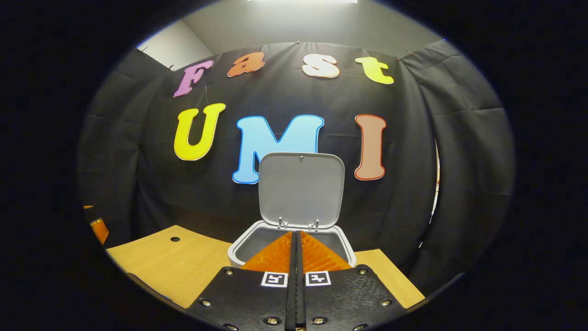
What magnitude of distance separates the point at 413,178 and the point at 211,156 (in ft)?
2.854

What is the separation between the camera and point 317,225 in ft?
1.011

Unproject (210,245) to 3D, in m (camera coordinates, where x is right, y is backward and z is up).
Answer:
(-0.378, -0.483, -0.379)

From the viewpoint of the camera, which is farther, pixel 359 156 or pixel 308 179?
pixel 359 156

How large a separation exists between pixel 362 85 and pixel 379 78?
14.0 cm

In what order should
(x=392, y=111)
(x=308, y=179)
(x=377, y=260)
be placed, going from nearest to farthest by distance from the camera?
1. (x=308, y=179)
2. (x=377, y=260)
3. (x=392, y=111)

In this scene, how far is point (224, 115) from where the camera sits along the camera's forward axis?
1.696ft

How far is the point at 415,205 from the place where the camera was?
472mm

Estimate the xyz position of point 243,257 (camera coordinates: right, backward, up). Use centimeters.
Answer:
(-9.2, -20.4, -17.6)

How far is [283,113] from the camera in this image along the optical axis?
509 mm

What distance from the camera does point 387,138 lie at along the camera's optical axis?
50.4cm

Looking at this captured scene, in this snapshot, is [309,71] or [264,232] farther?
[309,71]

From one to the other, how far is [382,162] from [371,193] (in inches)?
5.86

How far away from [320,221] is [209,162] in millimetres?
490

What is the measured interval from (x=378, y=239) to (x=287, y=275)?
686 millimetres

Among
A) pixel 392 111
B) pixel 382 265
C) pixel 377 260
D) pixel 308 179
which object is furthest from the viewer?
pixel 392 111

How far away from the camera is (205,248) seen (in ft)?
1.457

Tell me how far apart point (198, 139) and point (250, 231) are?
496 mm

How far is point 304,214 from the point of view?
310 mm

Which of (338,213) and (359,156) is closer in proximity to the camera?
(338,213)

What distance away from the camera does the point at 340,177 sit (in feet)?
0.945

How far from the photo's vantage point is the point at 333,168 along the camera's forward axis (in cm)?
28.6

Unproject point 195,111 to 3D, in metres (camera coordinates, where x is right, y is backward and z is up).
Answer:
(-0.470, -0.512, 0.315)
